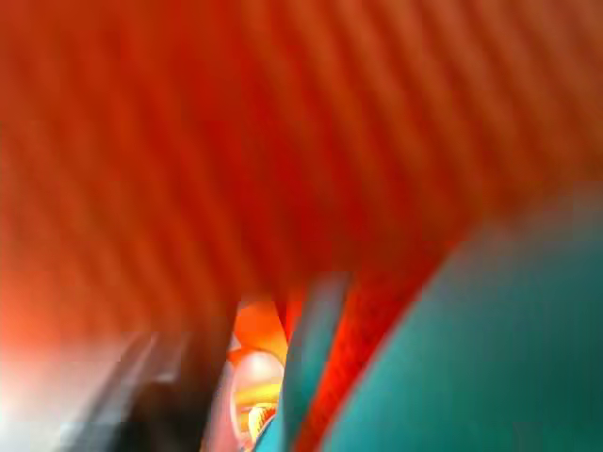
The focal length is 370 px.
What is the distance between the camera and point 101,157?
54 millimetres

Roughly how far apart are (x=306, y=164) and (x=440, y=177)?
0.018m

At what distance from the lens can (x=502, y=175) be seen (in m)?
0.050

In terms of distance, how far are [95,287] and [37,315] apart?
0.013m

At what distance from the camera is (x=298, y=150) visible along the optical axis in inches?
2.02

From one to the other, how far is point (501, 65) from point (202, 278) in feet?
0.169

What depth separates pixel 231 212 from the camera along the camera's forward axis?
0.055 meters

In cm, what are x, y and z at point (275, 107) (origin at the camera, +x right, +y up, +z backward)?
(-0.3, 1.6, -5.0)

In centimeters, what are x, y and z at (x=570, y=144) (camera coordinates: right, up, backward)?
(3.5, 1.1, -4.8)

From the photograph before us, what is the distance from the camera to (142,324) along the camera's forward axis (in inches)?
2.43

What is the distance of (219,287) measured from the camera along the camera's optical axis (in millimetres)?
59

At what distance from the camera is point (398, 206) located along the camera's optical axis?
0.052 m

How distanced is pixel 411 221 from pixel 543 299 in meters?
0.022

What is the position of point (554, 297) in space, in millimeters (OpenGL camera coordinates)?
(36, -10, -52)

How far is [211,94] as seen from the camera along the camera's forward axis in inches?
2.00

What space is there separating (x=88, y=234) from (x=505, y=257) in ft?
0.208

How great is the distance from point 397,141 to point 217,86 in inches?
1.01

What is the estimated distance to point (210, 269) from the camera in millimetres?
58
